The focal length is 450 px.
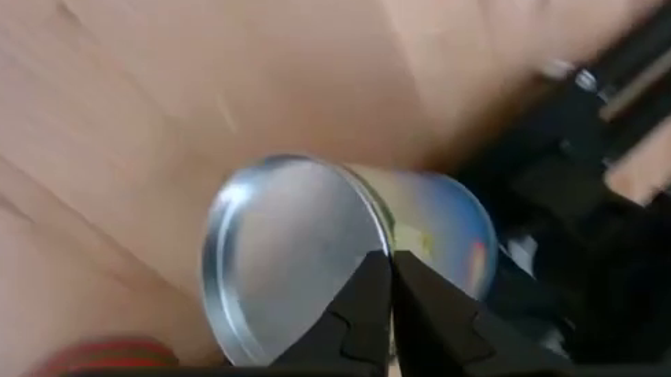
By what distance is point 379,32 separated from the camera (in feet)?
0.61

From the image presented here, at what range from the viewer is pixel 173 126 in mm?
166

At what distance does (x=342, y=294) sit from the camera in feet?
0.25

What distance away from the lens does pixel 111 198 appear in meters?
0.17

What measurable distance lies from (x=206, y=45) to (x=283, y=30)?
0.096 feet

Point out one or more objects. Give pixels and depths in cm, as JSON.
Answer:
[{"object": "tipped can", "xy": [316, 272], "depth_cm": 12.9}]

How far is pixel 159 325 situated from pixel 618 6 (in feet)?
0.98

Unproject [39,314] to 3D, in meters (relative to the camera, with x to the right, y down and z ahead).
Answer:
(-0.117, 0.050, 0.176)

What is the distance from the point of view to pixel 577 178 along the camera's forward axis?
0.19 meters

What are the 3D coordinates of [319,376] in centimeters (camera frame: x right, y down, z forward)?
(-0.1, 1.4, 3.2)

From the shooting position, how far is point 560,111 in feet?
0.74

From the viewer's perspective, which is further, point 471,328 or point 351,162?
point 351,162

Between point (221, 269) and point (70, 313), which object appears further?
point (70, 313)

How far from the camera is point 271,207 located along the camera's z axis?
0.13 m

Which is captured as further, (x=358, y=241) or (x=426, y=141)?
(x=426, y=141)

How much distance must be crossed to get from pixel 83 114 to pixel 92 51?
0.02 meters

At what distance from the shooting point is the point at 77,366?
18.8cm

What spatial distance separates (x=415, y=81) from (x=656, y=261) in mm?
122
